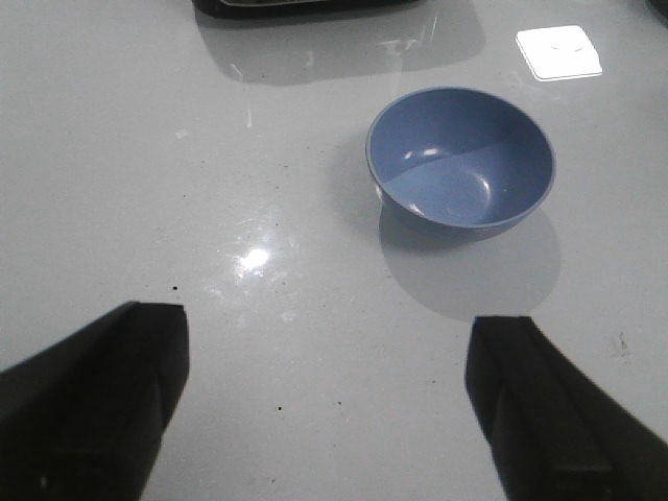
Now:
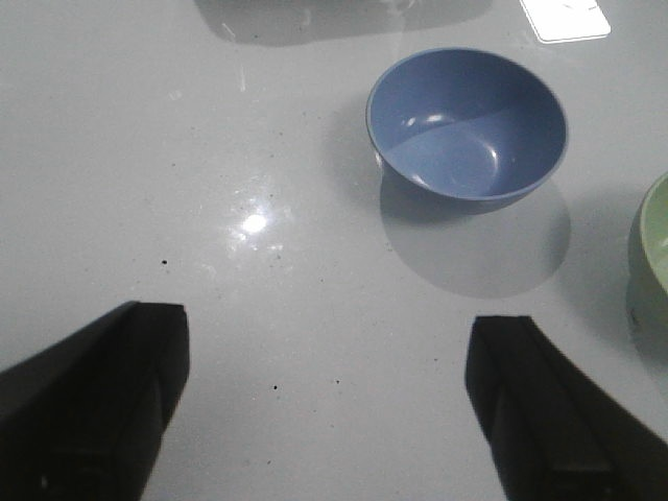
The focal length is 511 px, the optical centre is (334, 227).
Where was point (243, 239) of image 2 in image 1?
[250, 266]
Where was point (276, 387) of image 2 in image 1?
[280, 408]
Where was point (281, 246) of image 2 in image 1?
[285, 273]
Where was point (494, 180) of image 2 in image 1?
[487, 209]
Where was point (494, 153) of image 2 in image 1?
[486, 185]
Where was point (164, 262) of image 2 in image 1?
[174, 288]
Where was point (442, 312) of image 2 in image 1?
[439, 336]
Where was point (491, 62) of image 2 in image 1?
[482, 100]
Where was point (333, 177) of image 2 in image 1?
[335, 208]
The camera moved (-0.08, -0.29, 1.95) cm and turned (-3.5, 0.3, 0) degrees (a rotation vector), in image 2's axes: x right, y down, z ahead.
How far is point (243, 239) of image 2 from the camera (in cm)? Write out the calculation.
In image 1: (250, 266)
Lens distortion: small
With the camera's turn undone = (250, 266) rotated by (3.5, -0.3, 0) degrees = (247, 235)
Parallax in x = 247 - 243 = 4 px, too small to triangulate
Estimated depth ~ 36.2 cm
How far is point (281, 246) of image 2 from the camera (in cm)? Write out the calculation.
In image 1: (285, 273)
Lens distortion: small
With the camera's turn undone = (285, 273) rotated by (3.5, -0.3, 0) degrees = (282, 242)
Parallax in y = 242 - 246 = -4 px, too small to triangulate
Estimated depth ~ 35.9 cm
